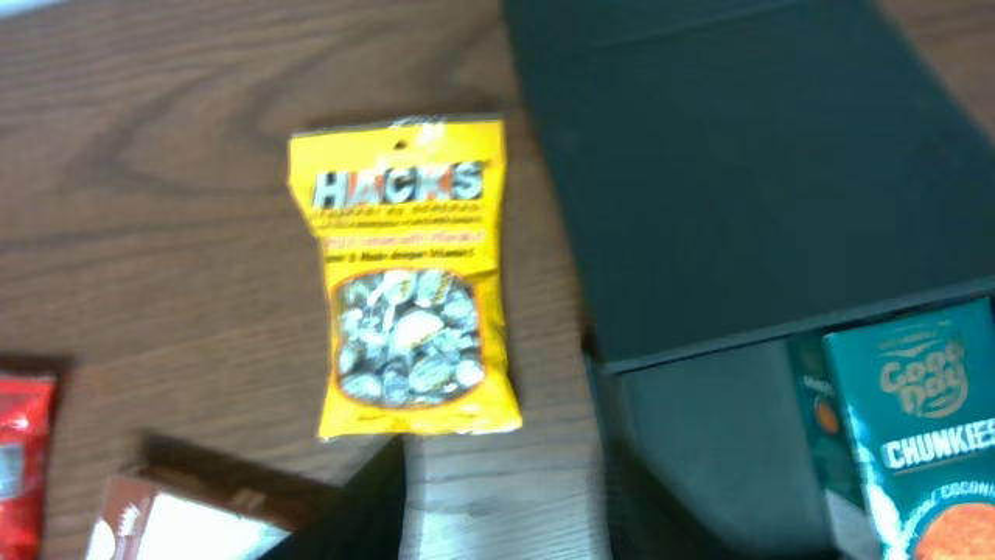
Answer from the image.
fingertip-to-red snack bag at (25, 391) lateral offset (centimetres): left: 25.7
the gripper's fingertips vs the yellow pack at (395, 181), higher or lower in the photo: lower
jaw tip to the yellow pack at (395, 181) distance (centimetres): 19.2
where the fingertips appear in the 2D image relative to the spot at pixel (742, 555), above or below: above
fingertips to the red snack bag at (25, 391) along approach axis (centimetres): 14.5
